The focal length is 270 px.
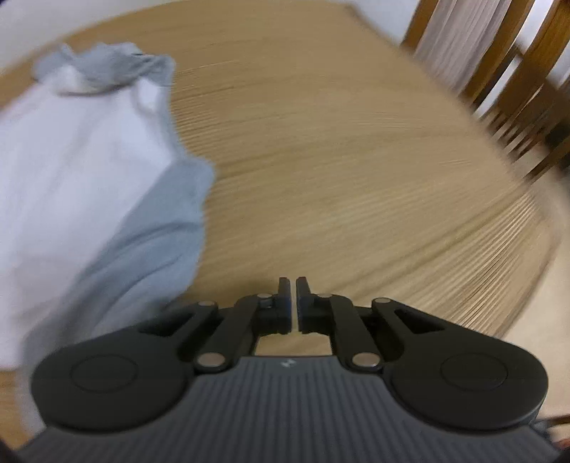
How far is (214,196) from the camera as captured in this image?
161 millimetres

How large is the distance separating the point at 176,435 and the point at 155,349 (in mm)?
29

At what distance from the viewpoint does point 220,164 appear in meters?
0.175

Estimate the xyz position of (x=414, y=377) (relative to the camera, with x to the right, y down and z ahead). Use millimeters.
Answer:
(29, 30, 51)

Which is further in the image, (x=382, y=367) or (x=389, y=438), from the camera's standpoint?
(x=382, y=367)

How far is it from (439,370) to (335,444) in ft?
0.106

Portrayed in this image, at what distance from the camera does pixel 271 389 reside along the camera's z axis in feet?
0.168

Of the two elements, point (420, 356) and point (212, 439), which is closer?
point (212, 439)

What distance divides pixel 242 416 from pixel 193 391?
0.53 inches

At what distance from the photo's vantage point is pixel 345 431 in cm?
3.9

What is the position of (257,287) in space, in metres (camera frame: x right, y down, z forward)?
(-0.017, 0.022, 0.139)

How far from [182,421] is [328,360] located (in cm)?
3.7

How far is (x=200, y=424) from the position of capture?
4.0 cm

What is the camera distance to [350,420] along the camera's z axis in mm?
42

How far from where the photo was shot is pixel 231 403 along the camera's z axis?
0.046 meters

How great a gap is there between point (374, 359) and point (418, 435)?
2.5cm

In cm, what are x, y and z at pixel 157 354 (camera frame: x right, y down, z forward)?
(-3.5, 2.8, 5.9)

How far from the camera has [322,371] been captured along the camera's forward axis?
57 millimetres

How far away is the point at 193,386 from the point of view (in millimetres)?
50

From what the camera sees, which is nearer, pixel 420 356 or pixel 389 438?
pixel 389 438
